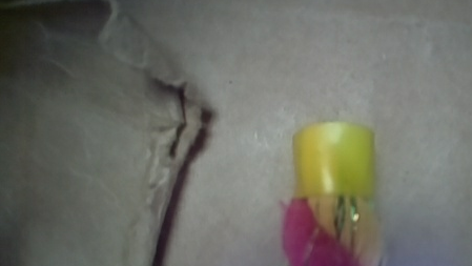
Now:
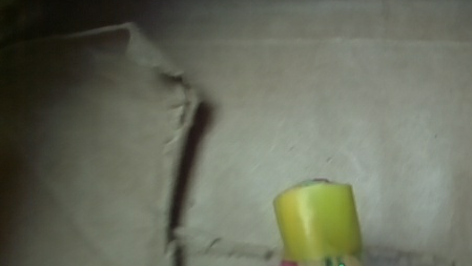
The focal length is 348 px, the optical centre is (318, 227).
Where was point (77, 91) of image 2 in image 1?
[23, 91]
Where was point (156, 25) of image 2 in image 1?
[149, 7]
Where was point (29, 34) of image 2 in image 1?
out of view
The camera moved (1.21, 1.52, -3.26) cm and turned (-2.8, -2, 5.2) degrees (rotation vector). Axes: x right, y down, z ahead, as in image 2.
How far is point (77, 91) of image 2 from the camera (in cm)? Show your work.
Same point in image 1: (23, 91)
Lens distortion: too large to triangulate
Estimated depth ~ 9.7 cm
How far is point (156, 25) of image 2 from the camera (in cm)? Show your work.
Same point in image 1: (149, 7)
Lens distortion: too large to triangulate
Estimated depth ~ 9.9 cm
